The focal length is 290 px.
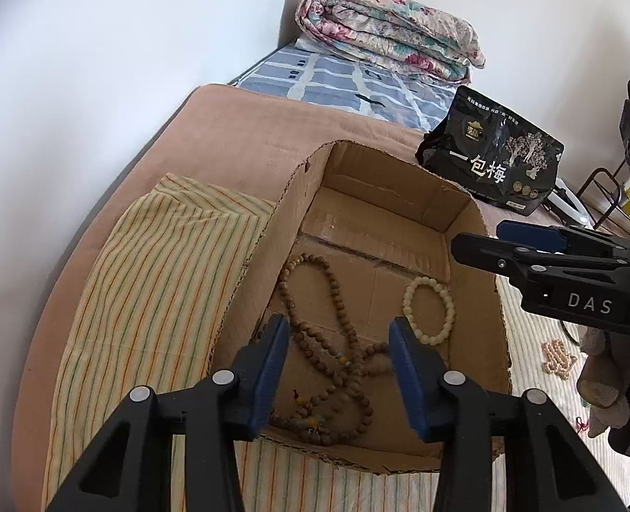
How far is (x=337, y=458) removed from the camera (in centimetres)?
10.2

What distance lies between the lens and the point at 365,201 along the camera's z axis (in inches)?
12.03

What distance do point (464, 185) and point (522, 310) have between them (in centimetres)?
20.6

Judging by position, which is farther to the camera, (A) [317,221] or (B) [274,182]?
(B) [274,182]

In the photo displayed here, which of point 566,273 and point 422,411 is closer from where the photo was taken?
point 422,411

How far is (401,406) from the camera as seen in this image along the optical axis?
0.18 m

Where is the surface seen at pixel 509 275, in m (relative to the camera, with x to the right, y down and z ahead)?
(0.099, 0.011, 0.123)

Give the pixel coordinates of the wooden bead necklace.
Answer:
[331, 366]

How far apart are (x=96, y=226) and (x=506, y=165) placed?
1.744 feet

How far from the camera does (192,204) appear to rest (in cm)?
25.6

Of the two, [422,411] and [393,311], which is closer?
[422,411]

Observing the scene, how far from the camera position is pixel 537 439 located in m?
0.04

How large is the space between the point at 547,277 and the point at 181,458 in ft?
0.72

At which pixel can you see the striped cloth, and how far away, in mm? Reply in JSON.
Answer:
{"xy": [159, 283], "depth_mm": 201}

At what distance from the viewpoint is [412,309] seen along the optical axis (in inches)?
9.15

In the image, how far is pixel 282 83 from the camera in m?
0.57

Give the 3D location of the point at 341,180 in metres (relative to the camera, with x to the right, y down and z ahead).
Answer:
(0.028, -0.081, 0.298)

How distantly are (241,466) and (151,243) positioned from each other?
0.19 meters

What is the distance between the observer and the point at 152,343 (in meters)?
0.17
